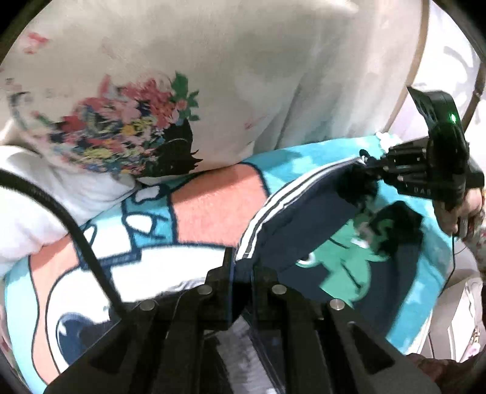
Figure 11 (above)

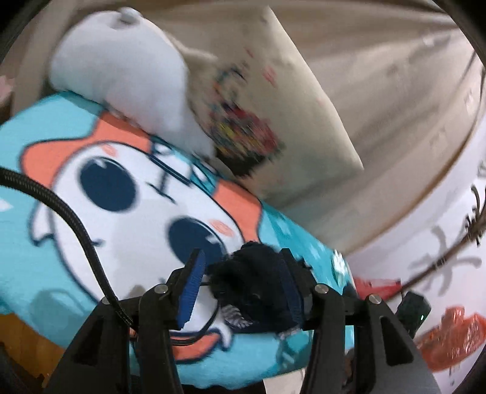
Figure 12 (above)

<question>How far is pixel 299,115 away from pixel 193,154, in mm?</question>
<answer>225</answer>
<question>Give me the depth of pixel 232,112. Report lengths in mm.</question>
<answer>292</answer>
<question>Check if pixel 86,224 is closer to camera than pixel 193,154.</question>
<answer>yes</answer>
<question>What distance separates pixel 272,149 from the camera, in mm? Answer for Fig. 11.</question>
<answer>328</answer>
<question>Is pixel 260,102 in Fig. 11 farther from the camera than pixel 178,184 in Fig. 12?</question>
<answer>no</answer>
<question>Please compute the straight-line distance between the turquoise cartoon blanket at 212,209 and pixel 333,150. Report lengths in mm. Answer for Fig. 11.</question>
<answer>261</answer>
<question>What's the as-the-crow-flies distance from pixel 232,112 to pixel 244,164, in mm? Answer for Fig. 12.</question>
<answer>109</answer>
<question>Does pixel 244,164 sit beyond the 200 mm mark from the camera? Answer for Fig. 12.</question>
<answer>yes</answer>
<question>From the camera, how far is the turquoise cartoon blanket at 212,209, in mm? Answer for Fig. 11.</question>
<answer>223</answer>
